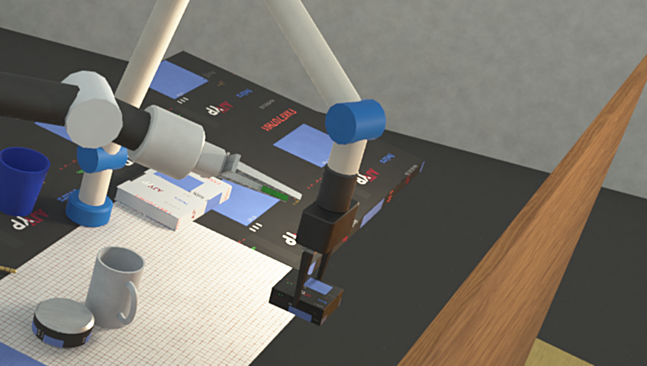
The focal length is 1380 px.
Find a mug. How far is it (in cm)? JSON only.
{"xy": [115, 287], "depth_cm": 200.4}
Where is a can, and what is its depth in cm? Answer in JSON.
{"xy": [62, 323], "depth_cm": 195.4}
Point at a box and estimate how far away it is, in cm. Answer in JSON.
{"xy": [310, 297], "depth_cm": 195.0}
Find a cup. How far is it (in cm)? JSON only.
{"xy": [20, 179], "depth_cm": 219.6}
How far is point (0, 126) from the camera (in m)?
4.494
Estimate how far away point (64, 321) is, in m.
1.960
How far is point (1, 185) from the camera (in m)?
2.216
